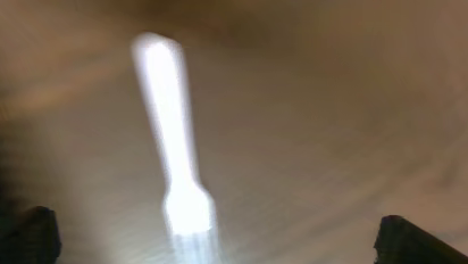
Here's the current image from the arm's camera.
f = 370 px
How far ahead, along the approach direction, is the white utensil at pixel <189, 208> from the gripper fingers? 133 millimetres.
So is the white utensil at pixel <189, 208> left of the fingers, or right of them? Left.
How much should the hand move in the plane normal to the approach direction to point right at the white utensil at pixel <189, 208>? 19 millimetres left, then 102 millimetres down.
